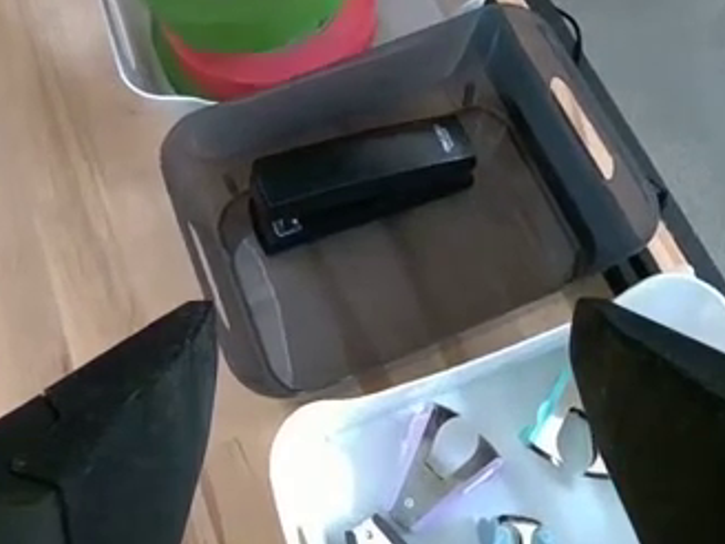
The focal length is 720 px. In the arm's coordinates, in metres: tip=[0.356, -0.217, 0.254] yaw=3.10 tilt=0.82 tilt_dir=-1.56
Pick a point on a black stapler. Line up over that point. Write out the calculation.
Black stapler: at (359, 184)
Where the gripper would land: (387, 482)
Offset right in the image: about -0.012 m
Offset up in the image: about 0.135 m
Image right, in the arm's axes = (cos(yaw), sin(yaw)) = (cos(3.10), sin(3.10)) = (-0.999, 0.042)
Image up, in the arm's axes = (-sin(yaw), cos(yaw)) = (-0.042, -0.999)
Move = offset right * image right + offset up * image up = -0.012 * (-0.999, 0.042) + 0.135 * (-0.042, -0.999) = (0.006, -0.135) m
New position = tip + move = (0.356, -0.217) + (0.006, -0.135) = (0.362, -0.352) m
Distance to move = sqrt(0.006^2 + (-0.135)^2) = 0.135 m
Lined up before moving (within 0.02 m)? 0.135 >= 0.02, so no
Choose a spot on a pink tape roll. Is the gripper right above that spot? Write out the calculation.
Pink tape roll: at (295, 63)
Where the gripper would land: (387, 482)
Offset right in the image: about -0.043 m
Offset up in the image: about 0.194 m
Image right, in the arm's axes = (cos(yaw), sin(yaw)) = (cos(3.10), sin(3.10)) = (-0.999, 0.042)
Image up, in the arm's axes = (-sin(yaw), cos(yaw)) = (-0.042, -0.999)
Move = offset right * image right + offset up * image up = -0.043 * (-0.999, 0.042) + 0.194 * (-0.042, -0.999) = (0.035, -0.196) m
New position = tip + move = (0.356, -0.217) + (0.035, -0.196) = (0.391, -0.413) m
Distance to move = sqrt(0.035^2 + (-0.196)^2) = 0.199 m
Lined up (within 0.02 m)? 0.199 >= 0.02, so no
